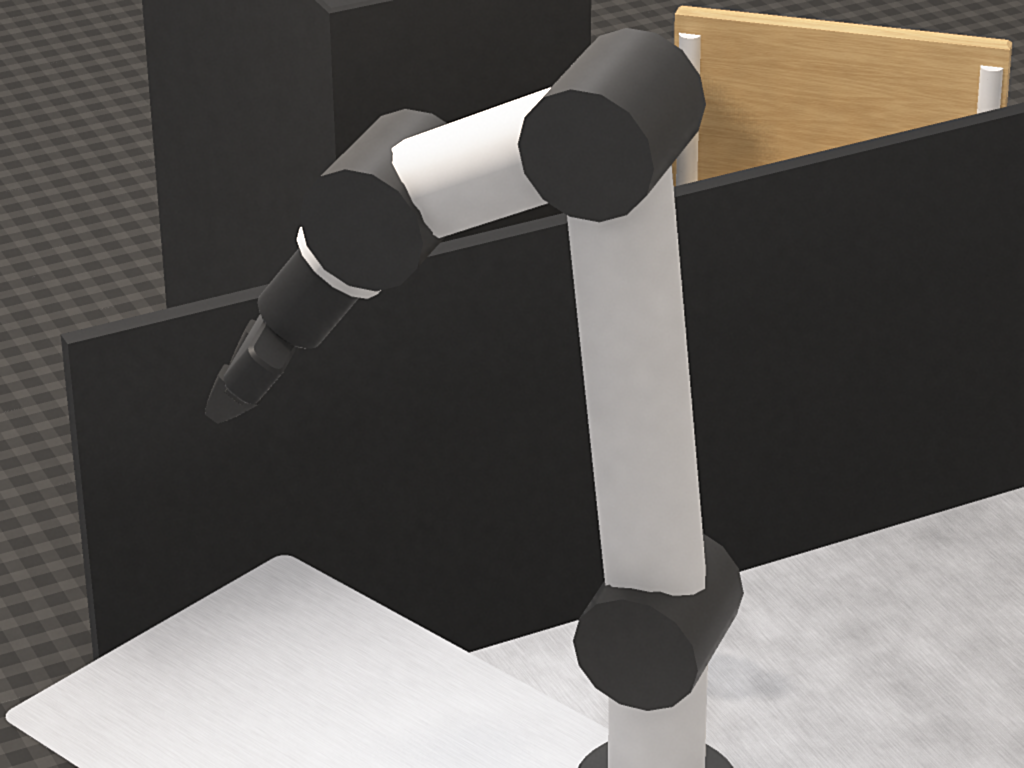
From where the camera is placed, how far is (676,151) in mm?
2126

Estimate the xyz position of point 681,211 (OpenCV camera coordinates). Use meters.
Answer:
(0.167, -0.170, 2.957)

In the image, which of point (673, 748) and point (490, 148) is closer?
point (490, 148)

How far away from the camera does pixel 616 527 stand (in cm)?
226.3

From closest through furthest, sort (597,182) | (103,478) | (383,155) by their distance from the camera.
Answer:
(597,182), (383,155), (103,478)

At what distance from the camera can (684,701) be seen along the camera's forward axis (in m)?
2.34

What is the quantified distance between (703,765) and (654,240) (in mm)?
482

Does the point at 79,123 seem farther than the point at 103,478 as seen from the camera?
Yes

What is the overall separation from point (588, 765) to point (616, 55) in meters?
0.63

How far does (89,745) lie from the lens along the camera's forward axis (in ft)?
8.27

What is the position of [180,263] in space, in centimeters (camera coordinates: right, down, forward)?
(-44.0, -16.0, 397.3)

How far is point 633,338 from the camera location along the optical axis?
217.4 cm

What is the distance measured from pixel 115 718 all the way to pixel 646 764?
1.585 feet

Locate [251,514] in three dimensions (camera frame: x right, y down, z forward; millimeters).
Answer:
(-252, 126, 2892)

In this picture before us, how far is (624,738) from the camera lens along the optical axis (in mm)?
2364

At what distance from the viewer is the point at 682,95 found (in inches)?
83.55

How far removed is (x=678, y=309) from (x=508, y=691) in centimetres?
52.1

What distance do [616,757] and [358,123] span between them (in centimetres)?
113.9

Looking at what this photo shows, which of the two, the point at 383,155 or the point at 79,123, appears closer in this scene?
the point at 383,155

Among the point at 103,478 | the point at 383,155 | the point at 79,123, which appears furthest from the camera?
the point at 79,123

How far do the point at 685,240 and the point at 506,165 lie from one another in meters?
0.84

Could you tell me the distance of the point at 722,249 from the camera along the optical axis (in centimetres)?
300.3

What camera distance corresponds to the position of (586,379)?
2224 mm
